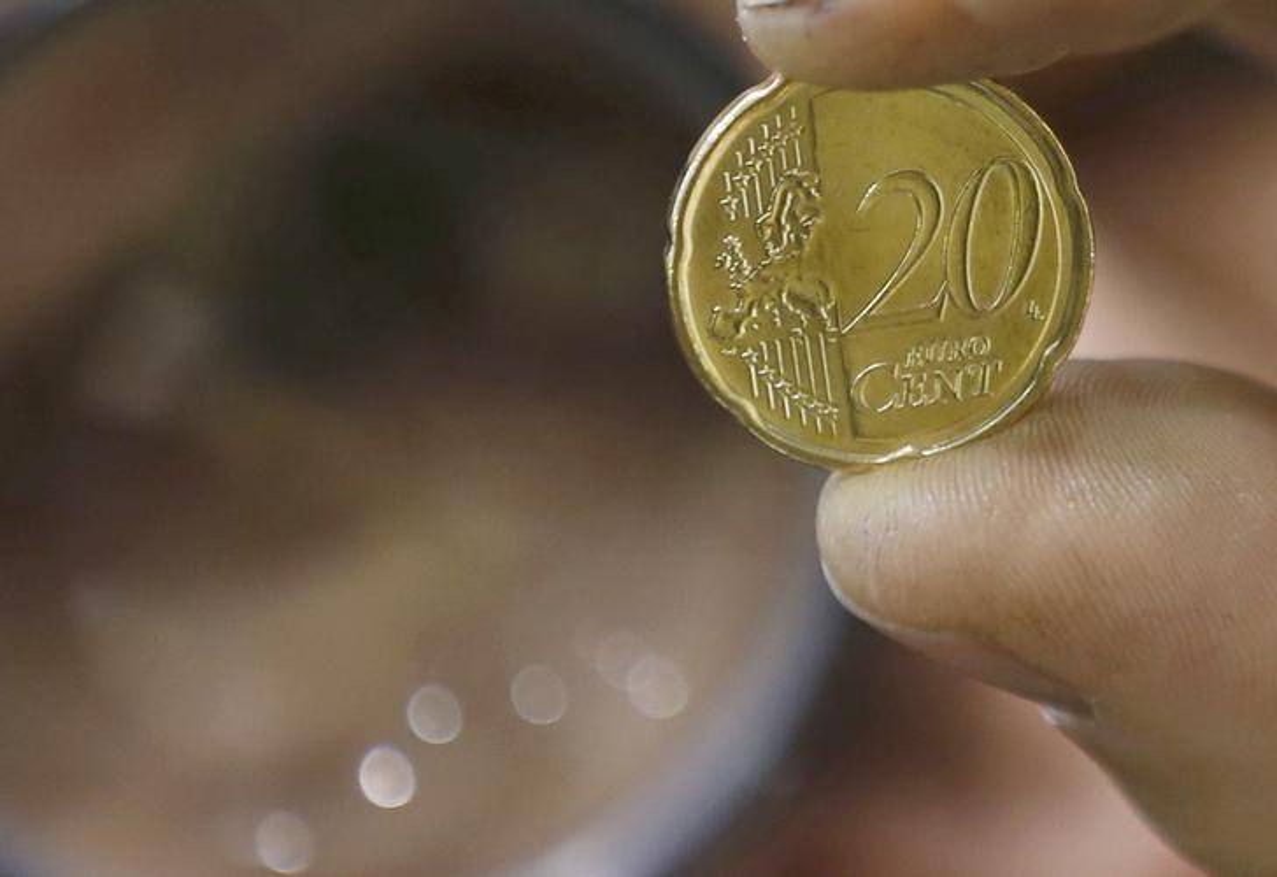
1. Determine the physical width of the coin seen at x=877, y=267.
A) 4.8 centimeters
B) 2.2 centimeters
B
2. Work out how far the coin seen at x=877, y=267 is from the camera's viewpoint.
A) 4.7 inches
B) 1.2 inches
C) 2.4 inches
A
